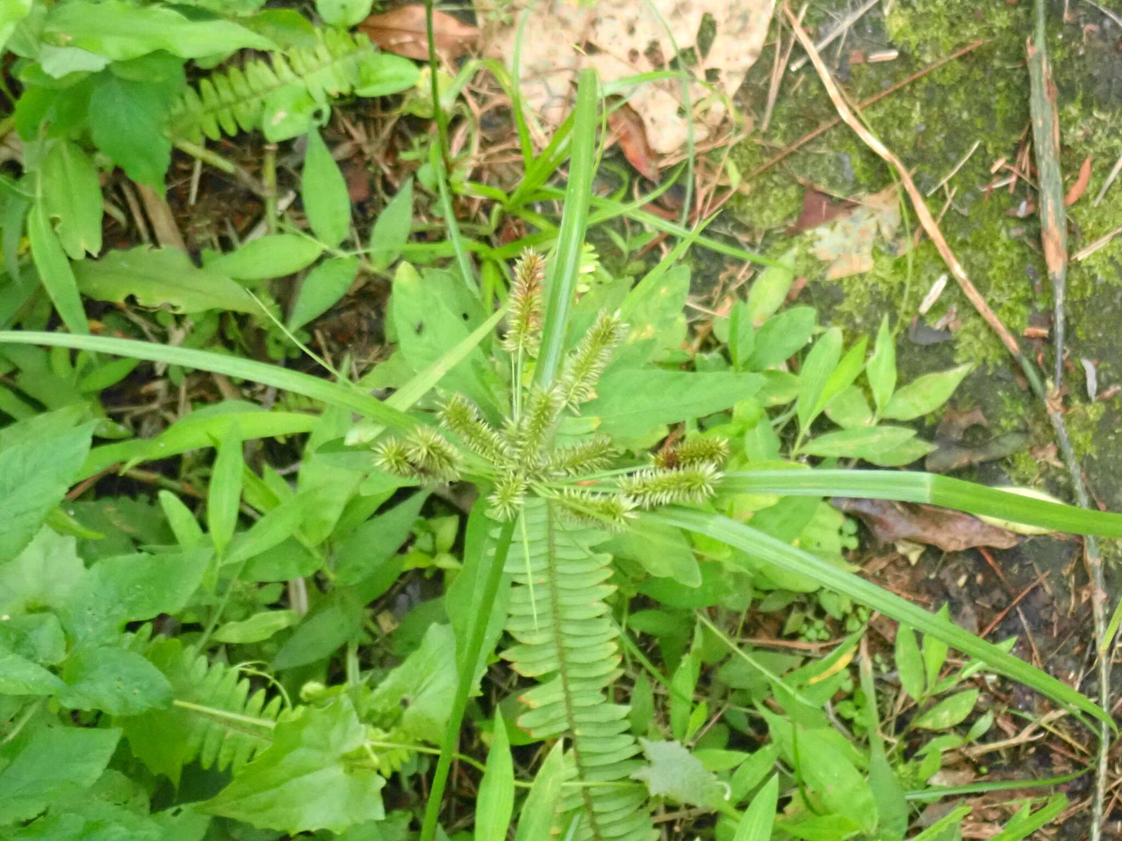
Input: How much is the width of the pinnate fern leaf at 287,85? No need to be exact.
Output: about 36 mm
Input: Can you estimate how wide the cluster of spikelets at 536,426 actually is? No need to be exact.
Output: about 85 mm
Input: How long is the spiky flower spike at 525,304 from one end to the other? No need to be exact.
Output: about 30 mm
